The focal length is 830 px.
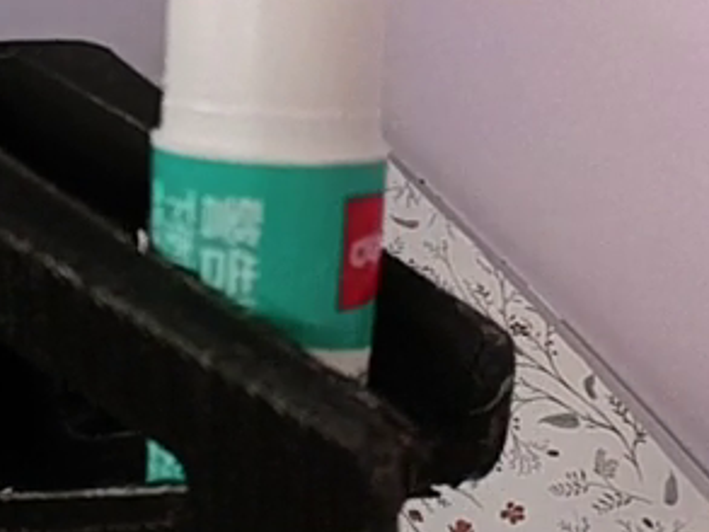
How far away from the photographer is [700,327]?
1.890 ft

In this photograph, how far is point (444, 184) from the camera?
0.792 m

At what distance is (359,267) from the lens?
0.062 m

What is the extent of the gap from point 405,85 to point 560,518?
44.1 cm

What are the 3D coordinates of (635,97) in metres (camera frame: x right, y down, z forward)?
(0.206, -0.118, 0.568)

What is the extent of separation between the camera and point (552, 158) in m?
0.659

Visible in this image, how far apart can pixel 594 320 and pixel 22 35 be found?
574mm

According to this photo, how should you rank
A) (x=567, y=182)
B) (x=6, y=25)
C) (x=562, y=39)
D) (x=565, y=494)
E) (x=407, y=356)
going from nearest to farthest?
(x=407, y=356)
(x=565, y=494)
(x=562, y=39)
(x=567, y=182)
(x=6, y=25)

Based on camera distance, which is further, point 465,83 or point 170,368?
point 465,83

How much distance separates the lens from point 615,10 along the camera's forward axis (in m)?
0.559

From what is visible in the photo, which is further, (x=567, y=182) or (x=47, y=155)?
(x=567, y=182)

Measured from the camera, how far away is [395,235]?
2.424ft

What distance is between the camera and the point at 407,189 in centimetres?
79.0

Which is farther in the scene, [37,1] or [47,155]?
[37,1]

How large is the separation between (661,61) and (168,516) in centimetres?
55.6

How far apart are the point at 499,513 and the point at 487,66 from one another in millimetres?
367

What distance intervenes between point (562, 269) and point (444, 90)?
19.8cm

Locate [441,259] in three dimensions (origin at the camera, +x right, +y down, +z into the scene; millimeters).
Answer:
(76, -5, 723)

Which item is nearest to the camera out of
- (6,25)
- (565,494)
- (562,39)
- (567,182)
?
(565,494)

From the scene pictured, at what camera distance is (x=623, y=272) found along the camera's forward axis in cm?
62.7

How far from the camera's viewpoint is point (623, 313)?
63.9 cm

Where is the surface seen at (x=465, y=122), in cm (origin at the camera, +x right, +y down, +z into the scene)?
(10.2, -12.9, 73.8)
